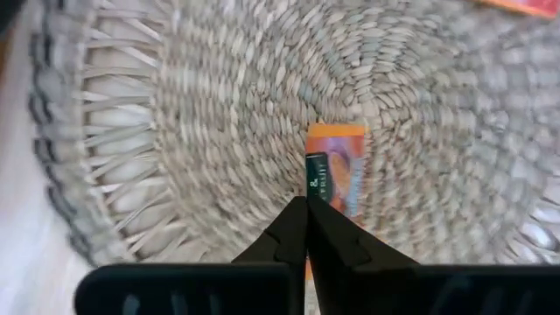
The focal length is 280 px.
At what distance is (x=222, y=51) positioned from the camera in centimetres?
15.5

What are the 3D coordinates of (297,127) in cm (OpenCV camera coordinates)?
(0.9, -1.9, 16.3)

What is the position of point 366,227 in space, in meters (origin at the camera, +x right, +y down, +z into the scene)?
(0.052, 0.041, 0.175)

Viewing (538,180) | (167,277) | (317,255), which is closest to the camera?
(167,277)

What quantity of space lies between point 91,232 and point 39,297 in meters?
0.05

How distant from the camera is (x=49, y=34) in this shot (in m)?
0.15

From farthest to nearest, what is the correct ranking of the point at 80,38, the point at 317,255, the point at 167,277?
the point at 80,38, the point at 317,255, the point at 167,277

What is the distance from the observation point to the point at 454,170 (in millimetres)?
174

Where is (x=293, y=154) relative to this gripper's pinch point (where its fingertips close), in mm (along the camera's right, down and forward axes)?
(-3, -23, 56)

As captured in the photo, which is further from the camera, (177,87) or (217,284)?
(177,87)

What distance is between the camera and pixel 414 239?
17.9 cm

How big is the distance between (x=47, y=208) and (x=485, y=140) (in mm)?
264

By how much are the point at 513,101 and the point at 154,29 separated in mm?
213

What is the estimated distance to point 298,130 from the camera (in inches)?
6.43

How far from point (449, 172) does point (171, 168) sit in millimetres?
167

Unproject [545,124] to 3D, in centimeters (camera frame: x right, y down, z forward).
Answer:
(16.4, -2.2, 17.5)

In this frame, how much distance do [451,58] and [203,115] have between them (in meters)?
0.15

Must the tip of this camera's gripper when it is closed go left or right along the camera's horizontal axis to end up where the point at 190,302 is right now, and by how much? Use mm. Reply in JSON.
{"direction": "left", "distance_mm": 22}

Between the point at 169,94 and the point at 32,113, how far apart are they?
0.07 m

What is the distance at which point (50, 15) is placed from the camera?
14.5cm

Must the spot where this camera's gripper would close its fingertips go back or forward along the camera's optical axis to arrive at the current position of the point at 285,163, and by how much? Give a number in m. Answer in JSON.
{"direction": "forward", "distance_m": 0.056}

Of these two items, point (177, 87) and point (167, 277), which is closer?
point (167, 277)

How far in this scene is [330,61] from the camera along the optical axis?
15.9 centimetres

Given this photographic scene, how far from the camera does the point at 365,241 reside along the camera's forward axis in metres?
0.07

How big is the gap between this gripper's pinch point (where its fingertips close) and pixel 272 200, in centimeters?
6.1

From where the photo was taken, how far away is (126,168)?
16.0 cm
